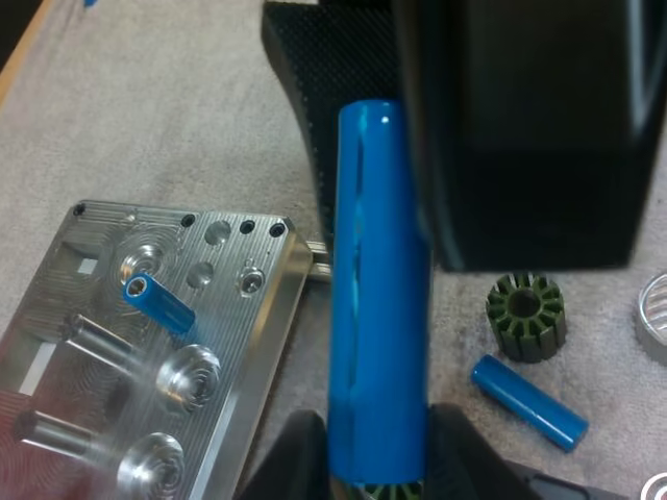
The spot at x=224, y=154: more than 40 inches from the lens or not? Yes or no?
=> No.
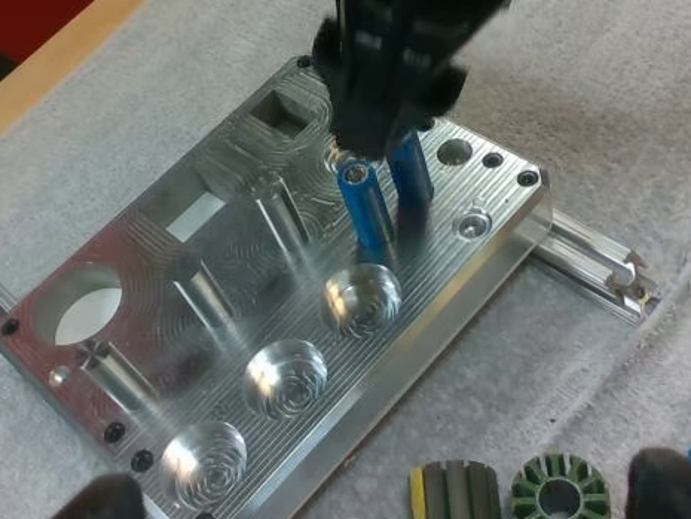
The spot at x=55, y=391: more than 40 inches from the lens or not? Yes or no?
=> No.
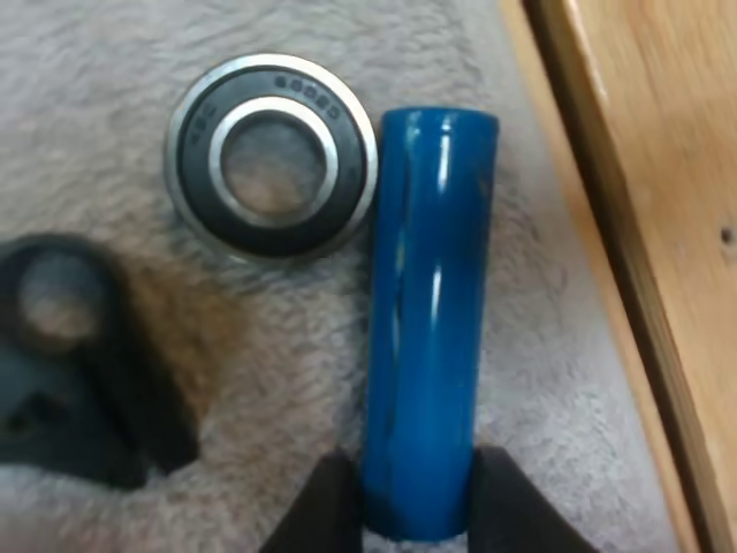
The dark seal at x=195, y=163: more than 8 inches from the lens or not? Yes or no?
=> No.
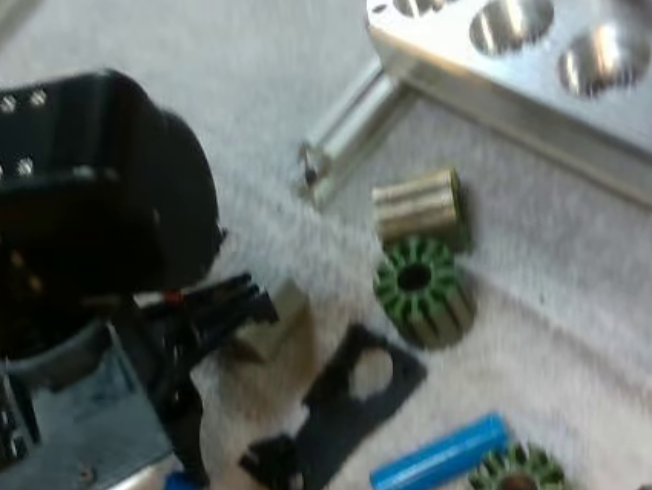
The spot at x=591, y=0: more than 14 inches from the lens or not? Yes or no?
=> Yes.
